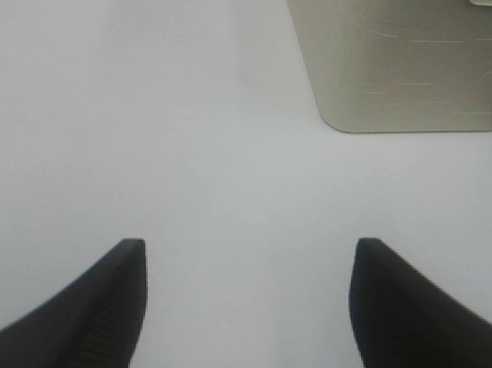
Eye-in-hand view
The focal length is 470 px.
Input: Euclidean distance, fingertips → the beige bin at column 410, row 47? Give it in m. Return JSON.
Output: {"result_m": 0.321}
